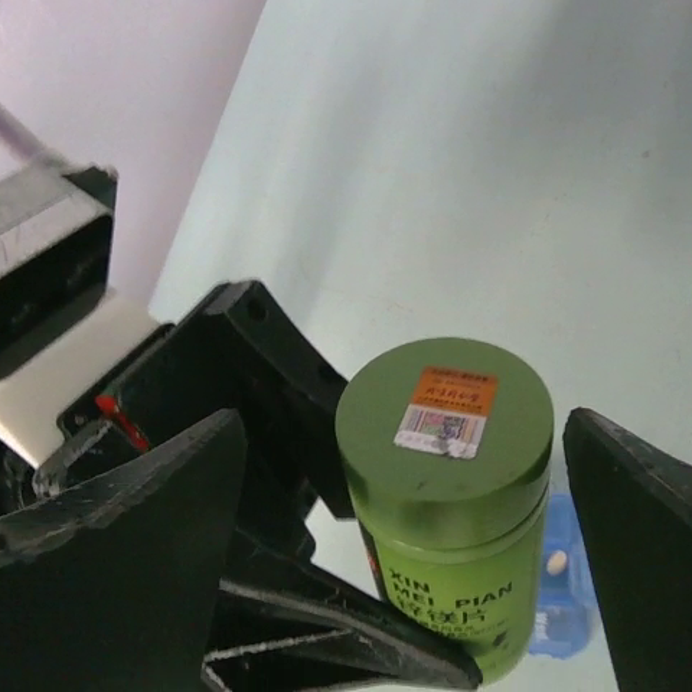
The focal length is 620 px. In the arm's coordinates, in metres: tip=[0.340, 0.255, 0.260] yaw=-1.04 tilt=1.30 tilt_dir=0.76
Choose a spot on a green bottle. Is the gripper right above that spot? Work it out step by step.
Green bottle: pixel (446, 411)
Where the gripper would land: (405, 419)
Offset right in the picture ≈ 0.016 m
Offset up in the picture ≈ -0.001 m
Picture right, in the arm's axes = (cos(yaw), sin(yaw)) = (cos(-1.04), sin(-1.04)) = (0.506, -0.862)
Picture up, in the arm's axes = (-sin(yaw), cos(yaw)) = (0.862, 0.506)
Move = offset right * picture right + offset up * picture up = 0.016 * (0.506, -0.862) + (-0.001) * (0.862, 0.506) = (0.007, -0.014) m
Goal = tip + move = (0.340, 0.255) + (0.007, -0.014) = (0.347, 0.241) m
Distance to move = sqrt(0.007^2 + (-0.014)^2) = 0.016 m
Lined up (within 0.02 m)? 0.016 < 0.02, so yes
